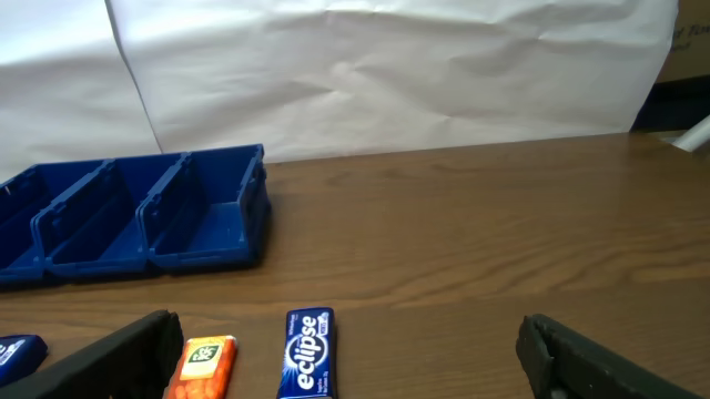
Q1. Give the two-axis move, ignoring depth, that centers the gripper on the blue pack at pixel (308, 353). Measure in centimeters.
A1. 3.4 cm left, then 14.4 cm down

Q2. The gripper must shift which way to line up with the orange pack at pixel (203, 371), left or right?
A2. left

Q3. up or down in the cam view to aim at the orange pack at pixel (203, 371)
A3. down

